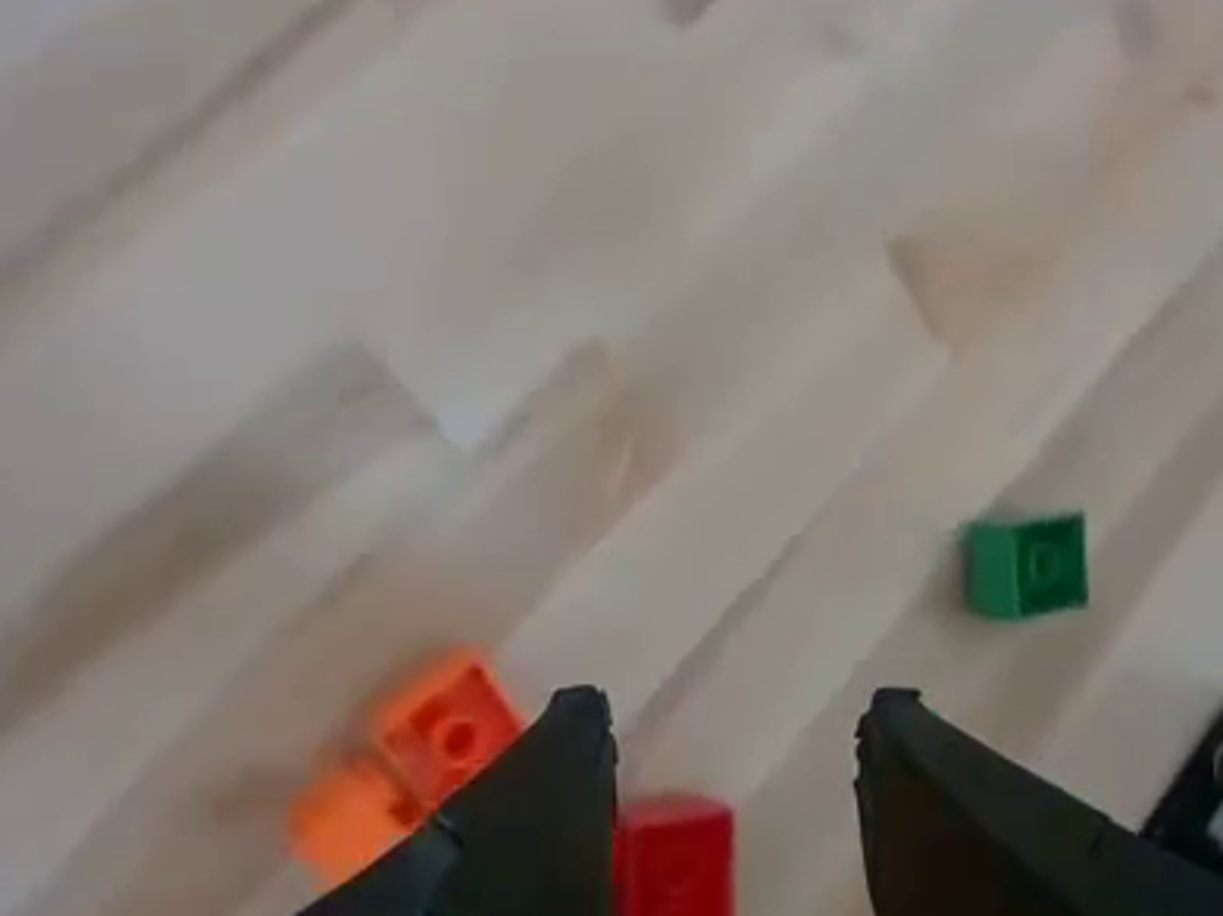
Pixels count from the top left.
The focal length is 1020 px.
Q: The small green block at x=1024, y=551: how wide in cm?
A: Around 3.9 cm, I'd say.
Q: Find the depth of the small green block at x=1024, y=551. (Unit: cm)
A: The camera is 32.4 cm from the small green block at x=1024, y=551.
